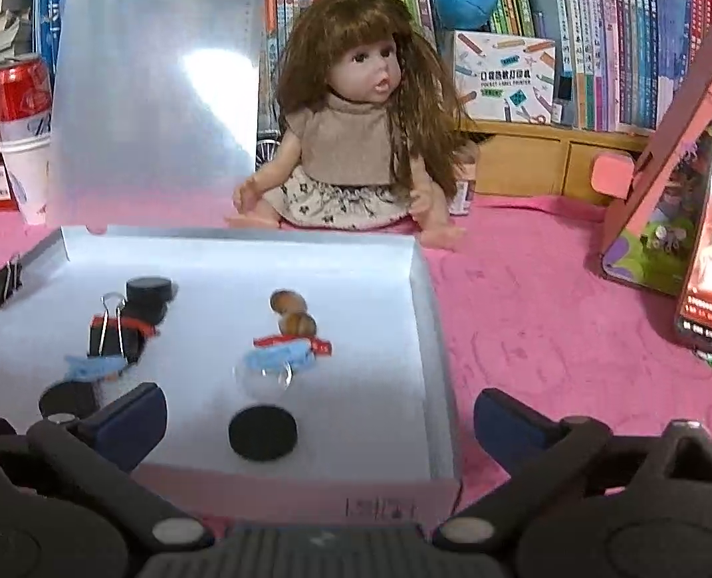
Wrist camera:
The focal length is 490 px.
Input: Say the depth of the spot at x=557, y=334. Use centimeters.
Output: 32.2 centimetres
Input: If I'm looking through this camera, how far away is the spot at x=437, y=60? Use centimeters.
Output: 43.0 centimetres
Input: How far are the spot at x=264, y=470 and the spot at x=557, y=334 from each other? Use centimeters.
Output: 21.6 centimetres
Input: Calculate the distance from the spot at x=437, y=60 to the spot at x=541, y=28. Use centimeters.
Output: 17.8 centimetres
